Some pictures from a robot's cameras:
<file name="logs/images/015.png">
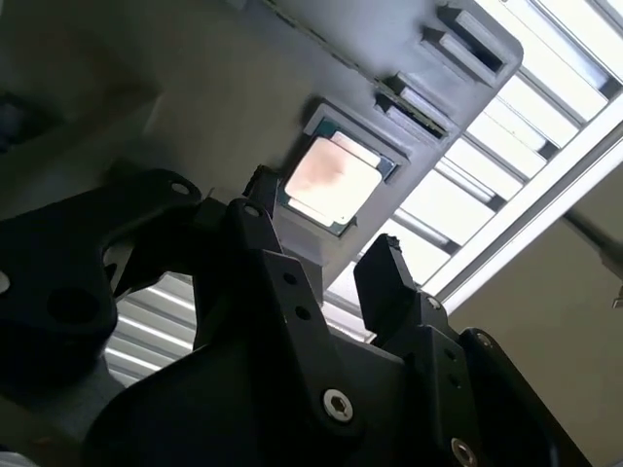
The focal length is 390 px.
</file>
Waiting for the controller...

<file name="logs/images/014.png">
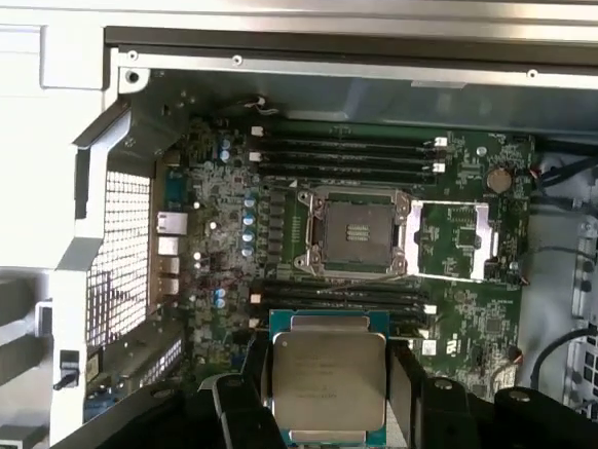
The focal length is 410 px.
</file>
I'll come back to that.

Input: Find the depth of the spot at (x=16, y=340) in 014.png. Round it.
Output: Relative to the camera, the spot at (x=16, y=340) in 014.png sits at a depth of 35 centimeters.
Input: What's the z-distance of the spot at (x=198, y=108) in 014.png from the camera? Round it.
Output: The distance between the lens and the spot at (x=198, y=108) in 014.png is 31 centimeters.
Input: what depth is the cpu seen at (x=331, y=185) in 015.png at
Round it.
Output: The cpu seen at (x=331, y=185) in 015.png appears at a camera distance of 21 centimeters.
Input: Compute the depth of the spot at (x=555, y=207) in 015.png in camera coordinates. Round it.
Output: The distance between the camera and the spot at (x=555, y=207) in 015.png comes out to 24 centimeters.
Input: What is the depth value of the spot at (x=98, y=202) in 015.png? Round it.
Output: The depth of the spot at (x=98, y=202) in 015.png is 8 centimeters.
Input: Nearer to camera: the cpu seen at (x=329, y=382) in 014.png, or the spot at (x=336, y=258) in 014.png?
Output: Depth-wise, of the cpu seen at (x=329, y=382) in 014.png and the spot at (x=336, y=258) in 014.png, the nearer is the cpu seen at (x=329, y=382) in 014.png.
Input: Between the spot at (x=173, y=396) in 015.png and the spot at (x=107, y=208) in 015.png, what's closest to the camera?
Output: Between the spot at (x=173, y=396) in 015.png and the spot at (x=107, y=208) in 015.png, the one that comes first in depth is the spot at (x=173, y=396) in 015.png.
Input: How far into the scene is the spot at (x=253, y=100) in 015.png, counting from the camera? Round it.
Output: The range from the camera to the spot at (x=253, y=100) in 015.png is 20 centimeters.
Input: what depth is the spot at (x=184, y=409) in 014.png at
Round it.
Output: As far as I can tell, the spot at (x=184, y=409) in 014.png is 10 centimeters from the camera.
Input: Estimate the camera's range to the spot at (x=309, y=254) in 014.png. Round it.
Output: Measured from the camera, the spot at (x=309, y=254) in 014.png is 34 centimeters away.
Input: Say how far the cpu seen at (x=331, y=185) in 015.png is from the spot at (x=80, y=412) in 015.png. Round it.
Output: The Euclidean distance from the cpu seen at (x=331, y=185) in 015.png to the spot at (x=80, y=412) in 015.png measures 16 centimeters.
